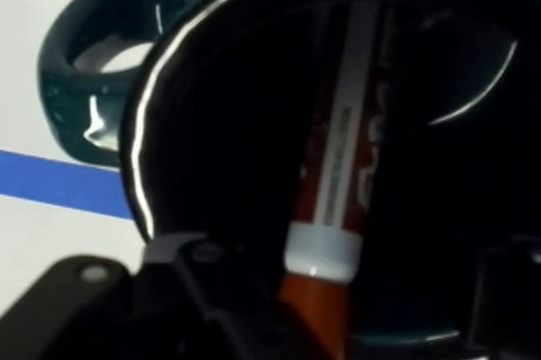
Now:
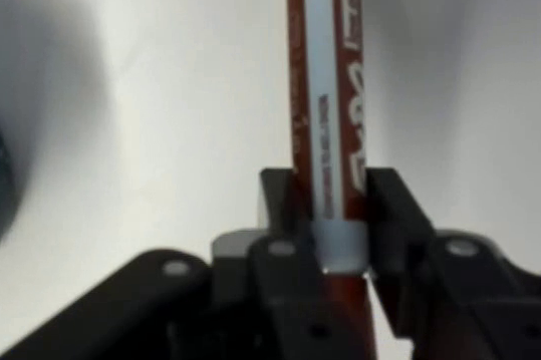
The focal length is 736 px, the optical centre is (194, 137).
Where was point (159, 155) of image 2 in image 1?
out of view
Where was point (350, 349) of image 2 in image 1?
on the gripper
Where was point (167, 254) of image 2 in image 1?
on the gripper
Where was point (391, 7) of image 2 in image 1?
out of view
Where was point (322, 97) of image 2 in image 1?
moved
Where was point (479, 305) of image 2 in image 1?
on the gripper
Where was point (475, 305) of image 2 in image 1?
on the gripper
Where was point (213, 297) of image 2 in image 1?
on the gripper
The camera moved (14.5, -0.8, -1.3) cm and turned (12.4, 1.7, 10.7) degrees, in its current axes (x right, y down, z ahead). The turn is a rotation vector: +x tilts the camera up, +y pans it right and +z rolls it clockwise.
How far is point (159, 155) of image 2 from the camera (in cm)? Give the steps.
Same point in image 1: out of view, so can't triangulate
Depth by eye ≈ 22.8 cm
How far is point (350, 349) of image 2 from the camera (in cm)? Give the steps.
Same point in image 1: it moves with the camera, so can't triangulate
Depth by eye ≈ 9.3 cm
